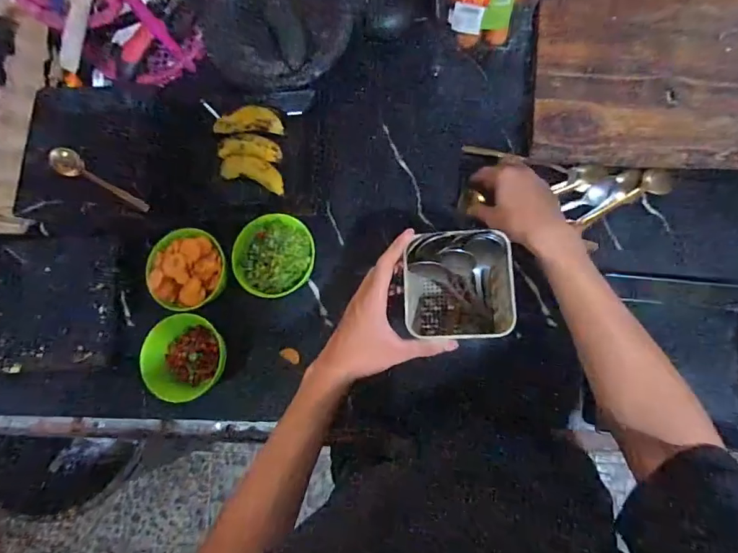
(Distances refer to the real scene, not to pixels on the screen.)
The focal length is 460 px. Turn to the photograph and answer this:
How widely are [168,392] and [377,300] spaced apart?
12.71 inches

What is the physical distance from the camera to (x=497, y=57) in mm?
678

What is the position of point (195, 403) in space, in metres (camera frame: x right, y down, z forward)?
(-0.232, 0.171, 0.622)

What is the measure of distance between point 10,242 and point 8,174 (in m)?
0.103

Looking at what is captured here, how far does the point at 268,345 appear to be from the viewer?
0.617 metres

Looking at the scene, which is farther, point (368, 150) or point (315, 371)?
point (368, 150)

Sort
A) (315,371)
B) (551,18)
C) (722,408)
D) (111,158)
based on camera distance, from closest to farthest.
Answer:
(315,371), (722,408), (551,18), (111,158)

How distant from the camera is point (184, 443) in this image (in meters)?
0.622

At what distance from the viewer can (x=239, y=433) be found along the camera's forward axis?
643 millimetres

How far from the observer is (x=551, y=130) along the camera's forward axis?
0.605 meters

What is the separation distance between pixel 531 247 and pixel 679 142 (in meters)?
0.280

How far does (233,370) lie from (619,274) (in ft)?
1.736

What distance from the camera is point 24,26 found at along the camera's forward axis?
0.724 m

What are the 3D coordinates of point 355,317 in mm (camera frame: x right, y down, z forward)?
(-14, 46, 506)

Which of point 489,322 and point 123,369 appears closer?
point 489,322

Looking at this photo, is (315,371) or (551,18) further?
(551,18)

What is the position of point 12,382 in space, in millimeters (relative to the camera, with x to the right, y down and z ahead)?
(-531, 159, 701)

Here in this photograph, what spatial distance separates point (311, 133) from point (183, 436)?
46.1 cm

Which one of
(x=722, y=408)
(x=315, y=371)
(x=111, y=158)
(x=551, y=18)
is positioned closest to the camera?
(x=315, y=371)

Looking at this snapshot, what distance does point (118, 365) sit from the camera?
690 millimetres

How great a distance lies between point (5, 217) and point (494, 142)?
728 millimetres

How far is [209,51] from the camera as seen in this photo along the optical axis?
2.335 ft

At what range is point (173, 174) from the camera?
2.361 ft
